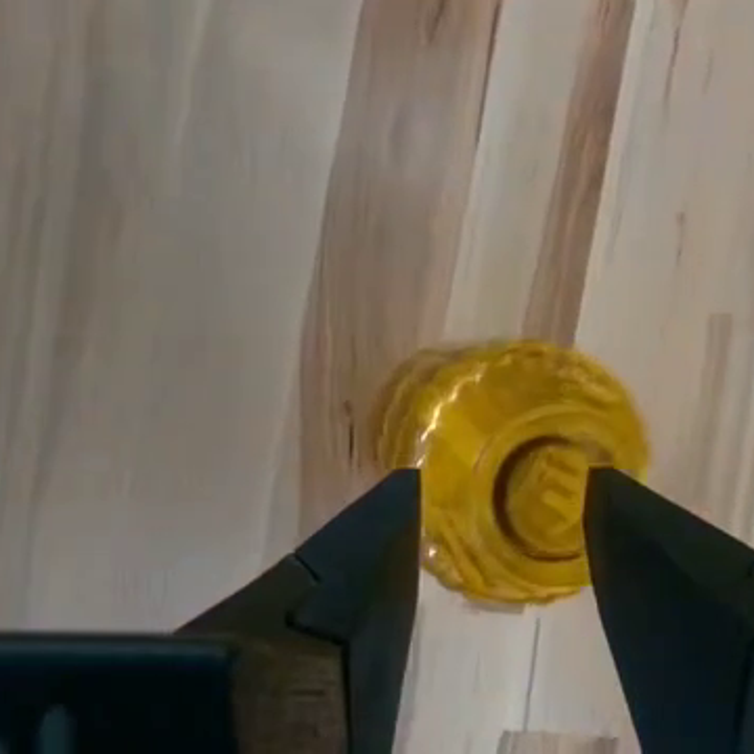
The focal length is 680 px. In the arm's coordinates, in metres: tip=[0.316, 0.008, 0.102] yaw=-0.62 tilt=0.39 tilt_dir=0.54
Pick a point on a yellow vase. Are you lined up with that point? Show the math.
Yellow vase: at (503, 415)
Spot straight below the gripper: (486, 484)
Offset right in the image ~ 0.003 m
Offset up in the image ~ 0.012 m
Image right, in the arm's axes = (cos(yaw), sin(yaw)) = (cos(-0.62), sin(-0.62)) = (0.814, -0.581)
Image up, in the arm's axes = (-sin(yaw), cos(yaw)) = (0.581, 0.814)
Move = offset right * image right + offset up * image up = 0.003 * (0.814, -0.581) + 0.012 * (0.581, 0.814) = (0.009, 0.008) m
Goal = tip + move = (0.316, 0.008) + (0.009, 0.008) = (0.325, 0.016) m
Length of the move = sqrt(0.009**2 + 0.008**2) = 0.012 m
Lined up (within 0.02 m)? 0.012 < 0.02, so yes
